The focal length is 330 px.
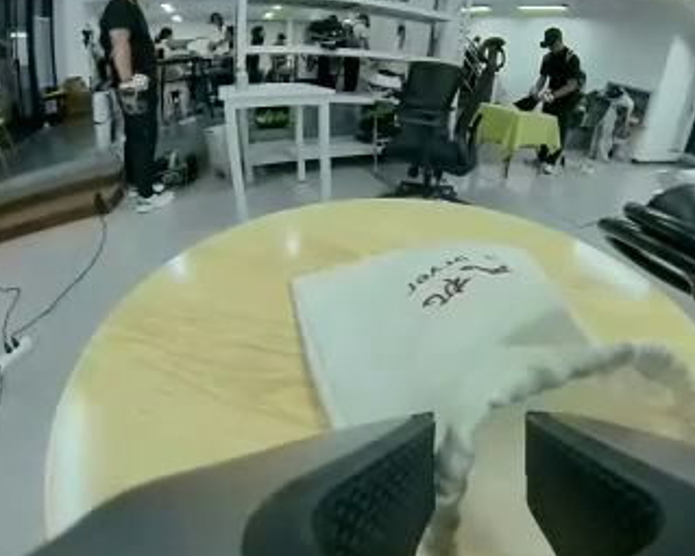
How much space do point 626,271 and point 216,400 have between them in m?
0.47

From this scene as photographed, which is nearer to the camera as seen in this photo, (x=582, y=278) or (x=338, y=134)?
(x=582, y=278)

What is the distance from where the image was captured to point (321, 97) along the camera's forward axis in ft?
5.87

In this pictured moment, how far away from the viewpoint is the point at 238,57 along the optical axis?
2268 mm

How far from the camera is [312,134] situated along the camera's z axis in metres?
3.38

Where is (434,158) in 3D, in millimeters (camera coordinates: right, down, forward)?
(492, -729, 1876)

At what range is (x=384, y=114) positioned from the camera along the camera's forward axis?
2881 millimetres

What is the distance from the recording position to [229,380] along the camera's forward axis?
10.21 inches

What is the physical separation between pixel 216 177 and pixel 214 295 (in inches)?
116.15

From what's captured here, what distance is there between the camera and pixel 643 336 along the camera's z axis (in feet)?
0.78

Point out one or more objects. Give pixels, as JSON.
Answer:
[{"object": "bag", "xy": [412, 321]}]

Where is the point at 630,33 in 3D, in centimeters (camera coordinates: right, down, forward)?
(439.6, -431.7, 332.7)

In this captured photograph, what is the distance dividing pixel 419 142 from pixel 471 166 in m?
0.38

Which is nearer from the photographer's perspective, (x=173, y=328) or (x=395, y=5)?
(x=173, y=328)

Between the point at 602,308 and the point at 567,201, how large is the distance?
2991 mm

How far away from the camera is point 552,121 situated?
9.002 ft

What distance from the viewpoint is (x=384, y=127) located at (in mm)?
2936
